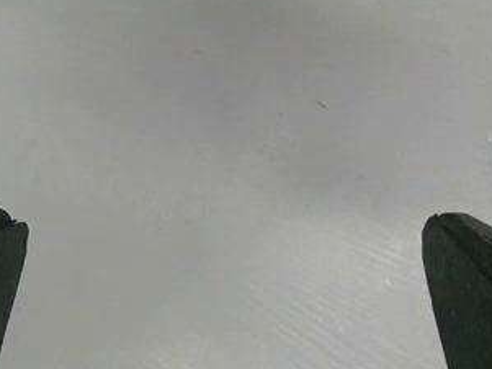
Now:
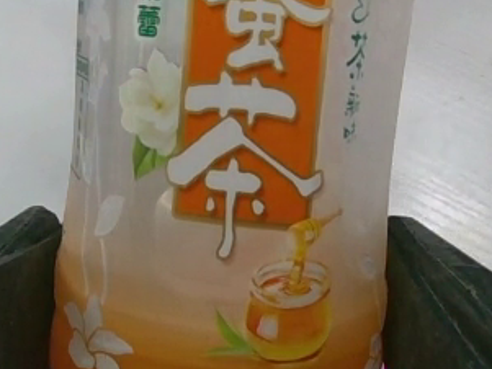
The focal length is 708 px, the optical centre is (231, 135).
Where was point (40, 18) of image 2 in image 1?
out of view
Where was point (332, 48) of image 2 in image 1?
moved
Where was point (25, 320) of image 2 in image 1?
on the gripper
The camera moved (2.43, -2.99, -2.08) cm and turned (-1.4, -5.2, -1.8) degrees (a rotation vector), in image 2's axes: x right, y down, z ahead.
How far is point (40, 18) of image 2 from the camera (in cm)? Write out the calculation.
Match in image 1: out of view, so can't triangulate
Estimated depth ≈ 56.0 cm
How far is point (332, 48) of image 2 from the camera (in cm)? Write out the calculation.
Match in image 1: it moved, so can't triangulate
Estimated depth ≈ 10.2 cm
